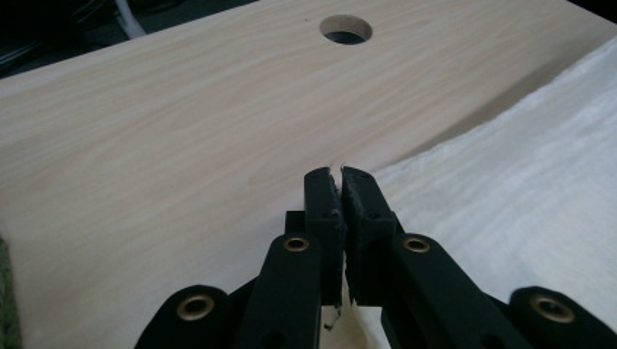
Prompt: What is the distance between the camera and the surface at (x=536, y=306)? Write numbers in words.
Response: two inches

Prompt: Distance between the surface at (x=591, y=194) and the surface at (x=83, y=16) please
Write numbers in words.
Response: seventy inches

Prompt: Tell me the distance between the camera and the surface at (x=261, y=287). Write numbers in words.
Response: two inches

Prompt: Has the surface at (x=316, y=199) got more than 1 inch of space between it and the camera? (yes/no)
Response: yes

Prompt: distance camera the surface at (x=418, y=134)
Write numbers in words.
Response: nine inches

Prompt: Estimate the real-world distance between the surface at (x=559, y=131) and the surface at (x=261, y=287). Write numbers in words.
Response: eleven inches

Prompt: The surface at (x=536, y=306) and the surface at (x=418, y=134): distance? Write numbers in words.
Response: seven inches

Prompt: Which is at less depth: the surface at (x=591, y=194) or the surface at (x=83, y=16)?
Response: the surface at (x=591, y=194)

